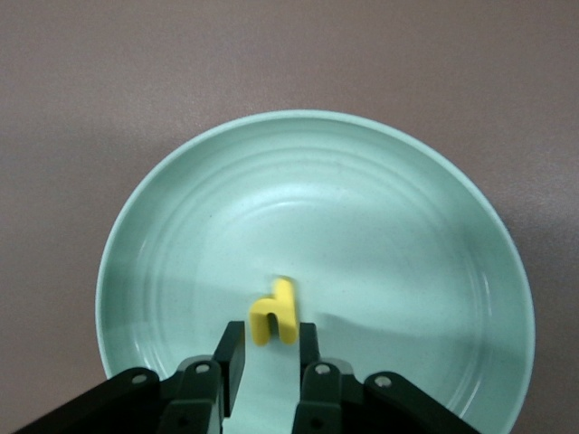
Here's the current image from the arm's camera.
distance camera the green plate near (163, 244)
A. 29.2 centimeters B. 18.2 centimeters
B. 18.2 centimeters
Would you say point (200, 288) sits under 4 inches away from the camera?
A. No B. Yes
A. No
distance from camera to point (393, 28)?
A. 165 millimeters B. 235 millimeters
A. 165 millimeters
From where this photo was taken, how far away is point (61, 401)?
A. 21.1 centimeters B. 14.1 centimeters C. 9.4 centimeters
A. 21.1 centimeters
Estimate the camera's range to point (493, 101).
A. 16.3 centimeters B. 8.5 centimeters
A. 16.3 centimeters
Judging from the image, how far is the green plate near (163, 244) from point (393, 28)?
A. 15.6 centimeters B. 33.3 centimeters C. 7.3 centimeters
A. 15.6 centimeters
